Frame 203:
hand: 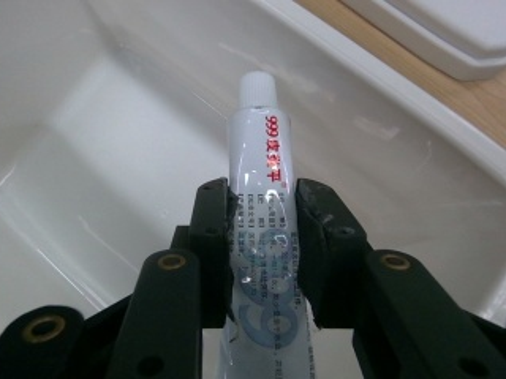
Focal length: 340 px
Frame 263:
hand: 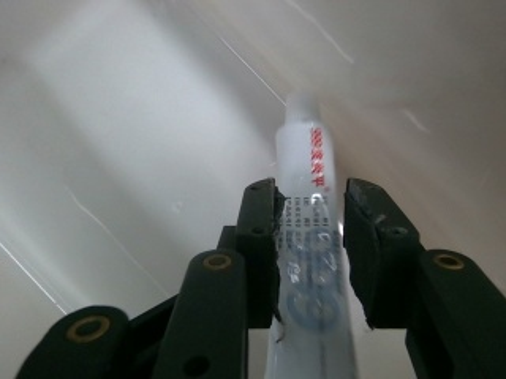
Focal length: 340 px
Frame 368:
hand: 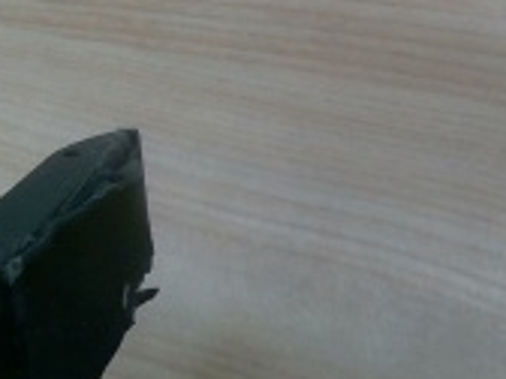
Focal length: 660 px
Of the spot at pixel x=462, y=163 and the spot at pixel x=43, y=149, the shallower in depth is the spot at pixel x=462, y=163.
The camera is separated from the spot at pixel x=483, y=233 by 116 millimetres.
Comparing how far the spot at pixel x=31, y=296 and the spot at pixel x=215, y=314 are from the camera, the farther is the spot at pixel x=215, y=314.
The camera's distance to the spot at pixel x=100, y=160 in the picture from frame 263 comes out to 180 millimetres.
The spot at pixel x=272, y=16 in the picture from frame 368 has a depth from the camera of 150 millimetres.
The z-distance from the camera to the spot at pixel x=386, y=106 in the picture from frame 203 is 103 millimetres.
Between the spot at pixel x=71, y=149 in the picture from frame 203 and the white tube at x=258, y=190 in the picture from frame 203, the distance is 187 millimetres.
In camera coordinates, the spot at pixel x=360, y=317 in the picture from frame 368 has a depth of 114 millimetres.
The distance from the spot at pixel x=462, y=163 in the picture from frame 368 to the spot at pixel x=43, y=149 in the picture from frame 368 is 87 millimetres.
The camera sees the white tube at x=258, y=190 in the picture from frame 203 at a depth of 98 millimetres.
